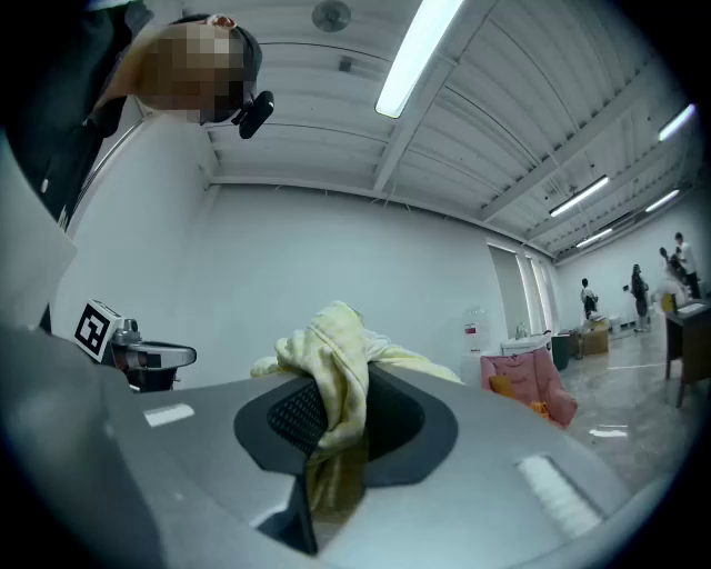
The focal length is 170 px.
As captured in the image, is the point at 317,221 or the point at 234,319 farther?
the point at 317,221

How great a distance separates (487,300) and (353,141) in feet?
8.414

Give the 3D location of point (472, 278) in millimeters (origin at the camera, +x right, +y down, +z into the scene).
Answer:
(1617, -59, 2041)

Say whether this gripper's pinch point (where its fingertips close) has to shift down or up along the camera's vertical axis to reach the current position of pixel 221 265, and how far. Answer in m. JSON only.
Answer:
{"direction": "up", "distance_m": 0.220}

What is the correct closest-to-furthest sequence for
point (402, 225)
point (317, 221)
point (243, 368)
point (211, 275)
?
point (243, 368)
point (211, 275)
point (317, 221)
point (402, 225)

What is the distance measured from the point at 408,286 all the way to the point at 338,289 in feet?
2.455

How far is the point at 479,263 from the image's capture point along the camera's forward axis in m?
2.172

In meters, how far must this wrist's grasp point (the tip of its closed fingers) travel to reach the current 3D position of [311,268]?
1.513

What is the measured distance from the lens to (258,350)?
122.2 centimetres

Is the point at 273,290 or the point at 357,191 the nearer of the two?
the point at 273,290

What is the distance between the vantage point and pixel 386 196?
1853mm

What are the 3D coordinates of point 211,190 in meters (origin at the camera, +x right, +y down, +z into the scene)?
(-1.681, -1.077, 1.455)

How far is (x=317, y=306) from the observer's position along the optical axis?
4.789 ft

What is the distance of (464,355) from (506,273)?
2003 mm

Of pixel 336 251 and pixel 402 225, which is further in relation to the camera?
pixel 402 225

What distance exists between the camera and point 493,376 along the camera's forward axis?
1.017 meters

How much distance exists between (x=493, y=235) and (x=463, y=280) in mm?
1545

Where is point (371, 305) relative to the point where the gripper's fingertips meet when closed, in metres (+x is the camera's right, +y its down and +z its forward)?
(0.161, 0.161, 1.477)

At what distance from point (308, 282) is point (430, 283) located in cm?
133.2

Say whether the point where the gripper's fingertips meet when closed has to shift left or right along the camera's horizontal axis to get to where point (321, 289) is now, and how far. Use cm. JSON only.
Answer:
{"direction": "left", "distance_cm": 30.3}

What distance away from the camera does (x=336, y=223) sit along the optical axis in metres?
1.763

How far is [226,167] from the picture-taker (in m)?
1.408

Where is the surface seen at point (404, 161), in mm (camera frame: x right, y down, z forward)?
(543, -1329, 1570)

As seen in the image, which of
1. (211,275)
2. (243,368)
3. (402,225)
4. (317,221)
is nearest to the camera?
(243,368)

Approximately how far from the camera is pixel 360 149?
144.8 cm

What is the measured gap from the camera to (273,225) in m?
1.590

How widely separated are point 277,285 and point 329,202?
43.69 inches
